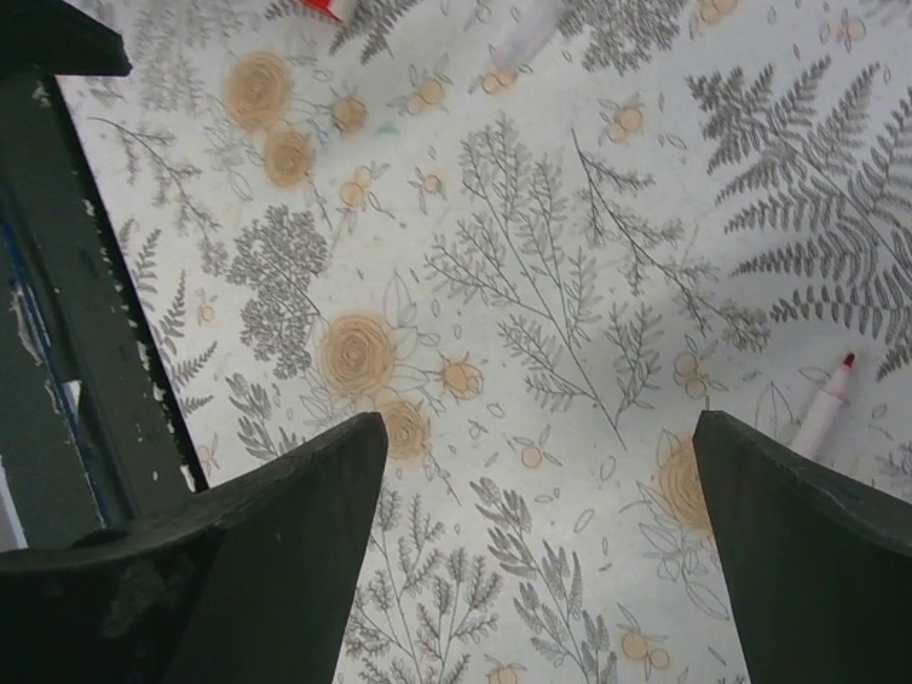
Question: Moving forward 8 centimetres along where it's aimed, does the hand stay short of the white pen at column 828, row 399? Write 1 for yes and 0 for no.
Answer: 0

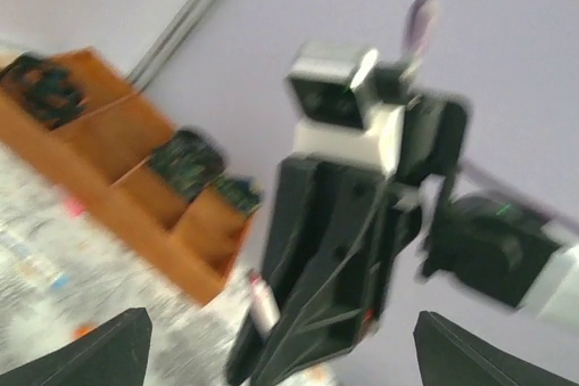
Question: Moving forward 10 centimetres along where it's aimed, does the hand stay short of the blue pen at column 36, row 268? Write 1 for yes and 0 for no.
Answer: 1

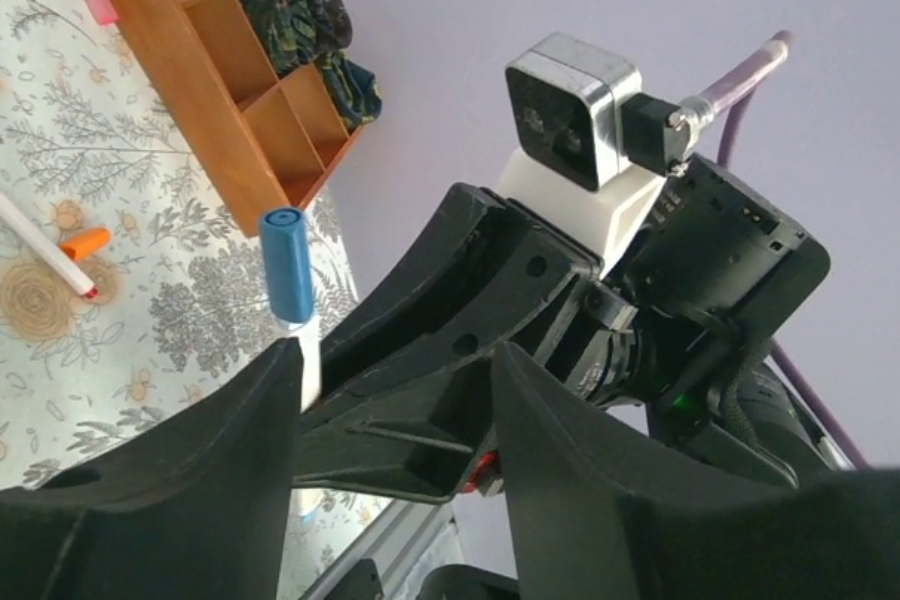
Question: Moving forward 10 centimetres along where it's aimed, does the hand stay short of the white pen at column 42, row 245? Write 1 for yes and 0 for no.
Answer: 1

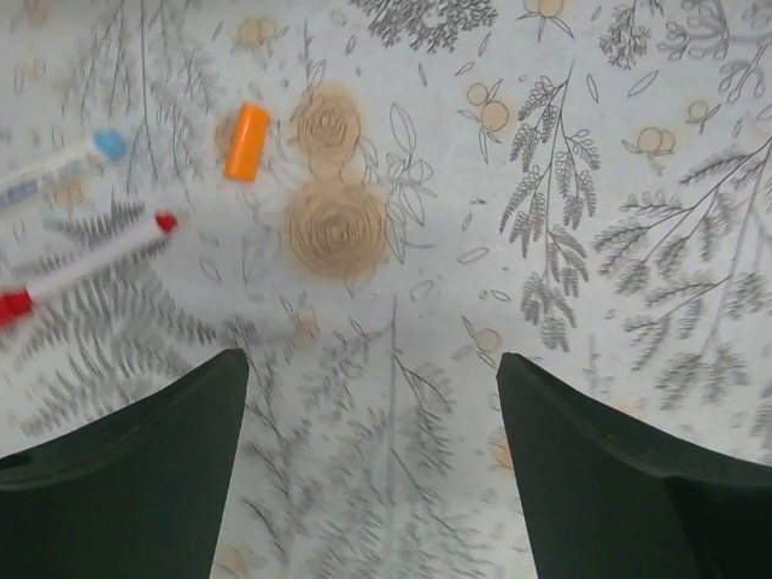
Question: Moving forward 20 centimetres along where it's aimed, does the hand stay short of the orange cap at column 253, row 120? Write 1 for yes and 0 for no.
Answer: 0

